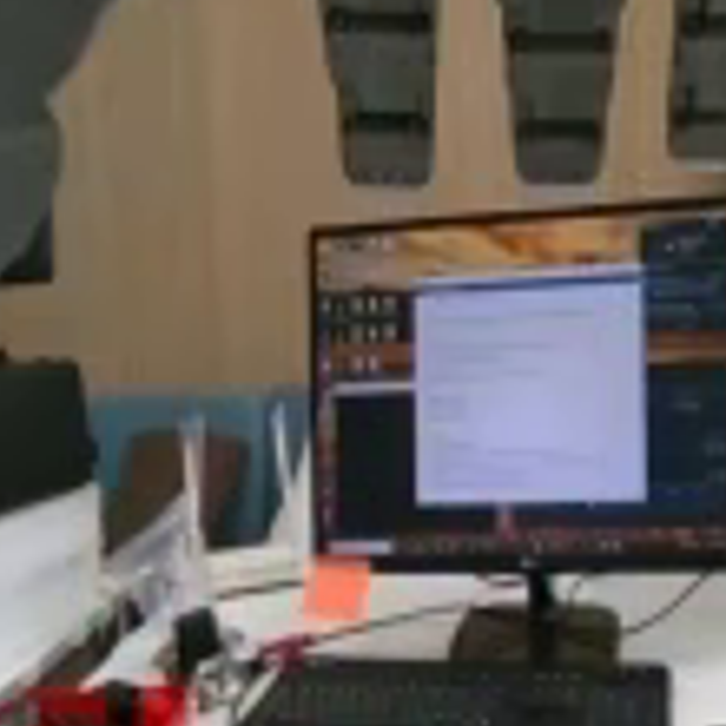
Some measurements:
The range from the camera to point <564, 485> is 1.024 m.
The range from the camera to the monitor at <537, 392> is 1.040 m.
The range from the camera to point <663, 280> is 1.002 m.
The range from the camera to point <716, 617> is 1.077 m.
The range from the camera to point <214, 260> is 2.797 m.
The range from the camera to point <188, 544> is 1.202 m.
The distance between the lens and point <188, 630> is 1.099 m.
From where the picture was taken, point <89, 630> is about 1.326 m away.
